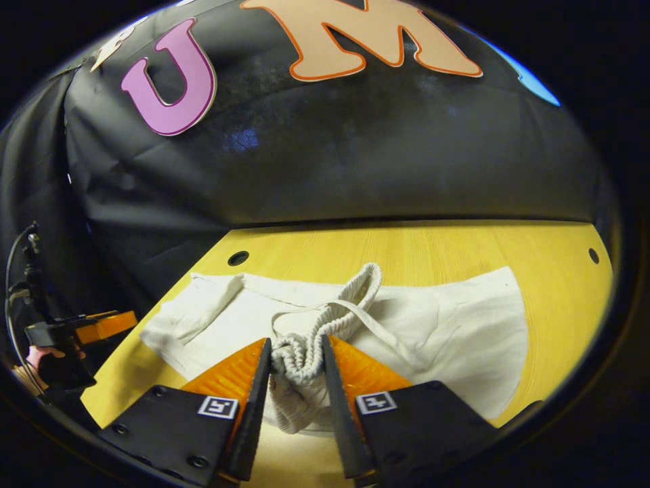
1. How far does the surface at x=350, y=391 lie from the point of view of this shot?
around 0.08 m
2. How far does the yellow wooden desk at x=435, y=247 lie from the point of view of this shot?
around 0.38 m
3. How far does the surface at x=404, y=144 lie from the point of view of this shot?
around 0.34 m
4. How far does the surface at x=349, y=213 lie from the point of view of this shot?
around 0.49 m
5. How far does the surface at x=399, y=184 lie from the point of view of this shot?
around 0.41 m
6. How far does the surface at x=253, y=390 lie from the point of view of this shot?
around 0.07 m
